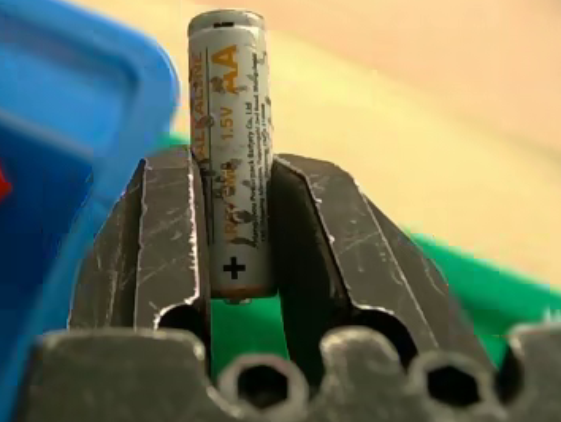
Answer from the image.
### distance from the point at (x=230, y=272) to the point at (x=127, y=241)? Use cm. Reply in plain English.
Roughly 2.7 cm in a straight line.

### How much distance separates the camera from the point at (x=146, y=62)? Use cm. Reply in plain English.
I'd estimate 14.7 cm.

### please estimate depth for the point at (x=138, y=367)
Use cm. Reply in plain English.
The point at (x=138, y=367) sits about 5.5 cm away.

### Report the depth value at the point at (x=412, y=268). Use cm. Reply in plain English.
Roughly 7.3 cm from the viewpoint.

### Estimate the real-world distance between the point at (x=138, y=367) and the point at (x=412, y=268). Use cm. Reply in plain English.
About 3.3 cm, straight-line.

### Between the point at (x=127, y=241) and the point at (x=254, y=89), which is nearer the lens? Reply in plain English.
That would be the point at (x=127, y=241).

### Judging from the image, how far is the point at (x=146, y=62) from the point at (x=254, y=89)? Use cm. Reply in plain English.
Roughly 5.6 cm in a straight line.

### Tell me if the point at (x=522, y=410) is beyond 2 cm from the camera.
Yes

